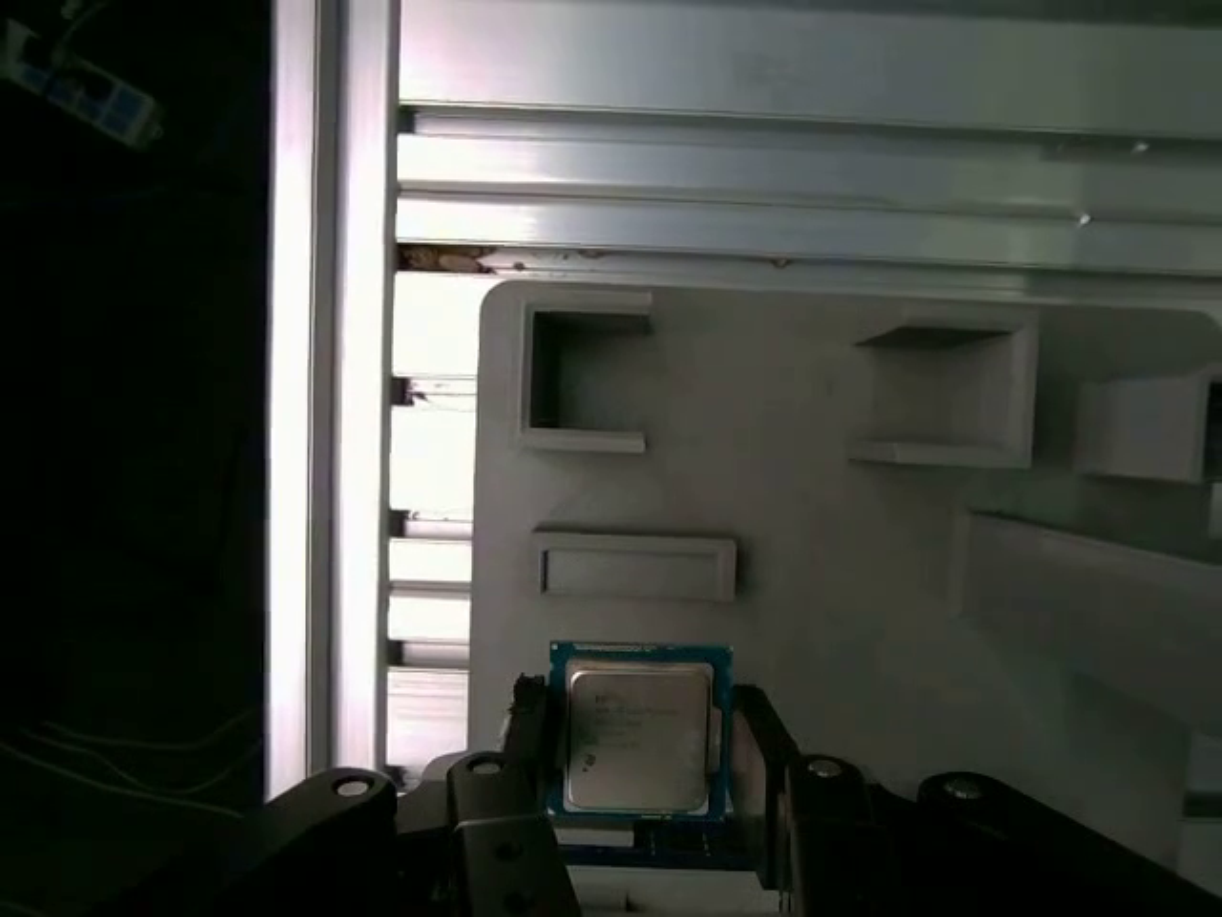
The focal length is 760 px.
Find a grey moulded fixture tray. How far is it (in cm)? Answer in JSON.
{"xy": [579, 342], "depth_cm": 21.9}
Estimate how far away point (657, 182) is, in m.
0.224
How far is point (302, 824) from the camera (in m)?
0.092
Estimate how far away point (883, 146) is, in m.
0.223
